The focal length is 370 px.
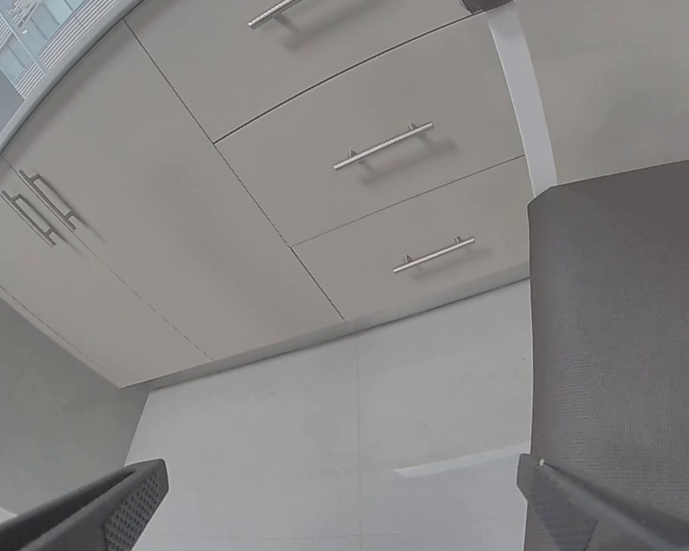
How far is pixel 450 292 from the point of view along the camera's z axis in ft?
2.614

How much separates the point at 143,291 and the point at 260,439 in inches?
16.89

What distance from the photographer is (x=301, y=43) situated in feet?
1.388

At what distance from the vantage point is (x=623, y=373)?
170 millimetres

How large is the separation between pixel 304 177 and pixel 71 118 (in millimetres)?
391

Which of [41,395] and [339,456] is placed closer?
[339,456]

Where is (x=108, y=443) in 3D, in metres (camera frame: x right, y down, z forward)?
(-0.699, 0.498, 0.915)

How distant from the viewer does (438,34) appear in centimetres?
41.2

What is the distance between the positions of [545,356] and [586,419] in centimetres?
5.3

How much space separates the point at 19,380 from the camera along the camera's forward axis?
0.736 m

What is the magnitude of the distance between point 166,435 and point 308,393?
477 millimetres

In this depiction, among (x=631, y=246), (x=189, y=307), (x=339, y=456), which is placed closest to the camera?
(x=631, y=246)

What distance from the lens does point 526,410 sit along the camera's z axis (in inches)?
23.21

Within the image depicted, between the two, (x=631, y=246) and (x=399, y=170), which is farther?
(x=399, y=170)

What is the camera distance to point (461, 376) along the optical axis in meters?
0.694

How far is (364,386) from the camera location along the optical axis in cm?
78.5

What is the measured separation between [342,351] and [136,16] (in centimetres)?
77.4

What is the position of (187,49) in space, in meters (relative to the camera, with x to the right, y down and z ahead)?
(-0.207, -0.301, 0.422)

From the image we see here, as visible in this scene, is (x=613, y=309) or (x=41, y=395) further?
(x=41, y=395)

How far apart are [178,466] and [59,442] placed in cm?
34.1

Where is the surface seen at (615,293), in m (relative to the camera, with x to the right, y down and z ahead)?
(0.173, 0.011, 0.205)

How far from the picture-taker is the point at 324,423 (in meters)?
0.762

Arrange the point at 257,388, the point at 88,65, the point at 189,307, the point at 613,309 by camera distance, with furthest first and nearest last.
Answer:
the point at 257,388 > the point at 189,307 > the point at 88,65 > the point at 613,309
